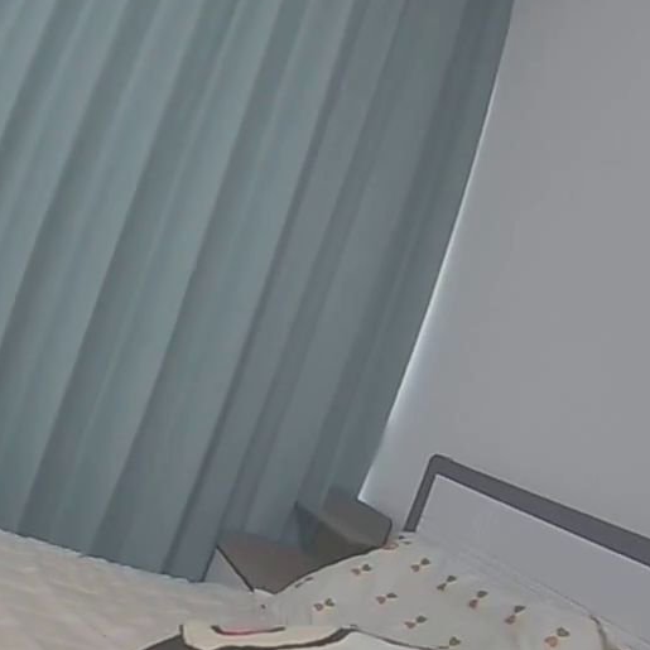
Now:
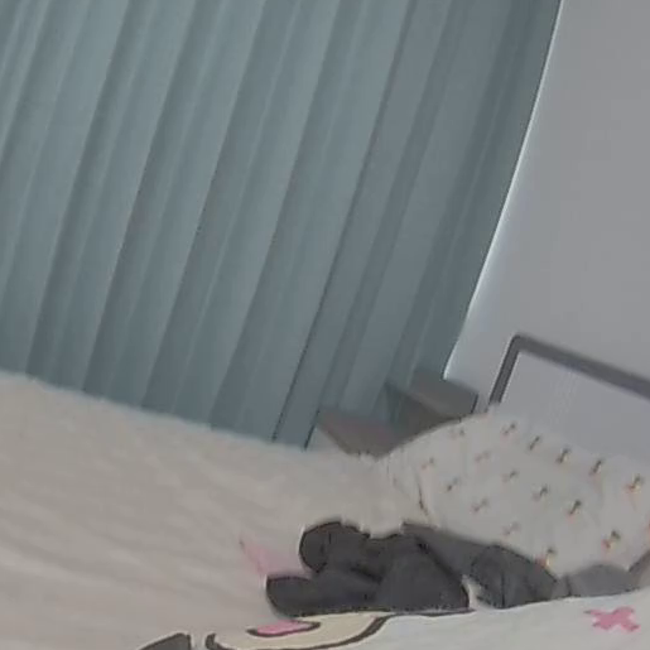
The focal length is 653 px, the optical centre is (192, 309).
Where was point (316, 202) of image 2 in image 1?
[219, 303]
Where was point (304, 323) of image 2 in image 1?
[203, 435]
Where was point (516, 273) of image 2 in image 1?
[437, 389]
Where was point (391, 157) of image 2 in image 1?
[305, 257]
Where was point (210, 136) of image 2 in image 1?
[105, 228]
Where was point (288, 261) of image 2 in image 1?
[186, 367]
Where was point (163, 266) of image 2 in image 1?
[47, 367]
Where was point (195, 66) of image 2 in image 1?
[93, 152]
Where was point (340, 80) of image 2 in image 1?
[251, 173]
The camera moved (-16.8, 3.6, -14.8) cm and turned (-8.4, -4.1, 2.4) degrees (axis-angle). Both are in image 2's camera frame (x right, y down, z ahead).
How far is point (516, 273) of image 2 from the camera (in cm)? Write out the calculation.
Match in image 1: (437, 389)
Lens distortion: too large to triangulate
Estimated depth ≈ 181.8 cm
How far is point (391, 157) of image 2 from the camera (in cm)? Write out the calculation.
Match in image 1: (305, 257)
Lens distortion: too large to triangulate
Estimated depth ≈ 189.0 cm
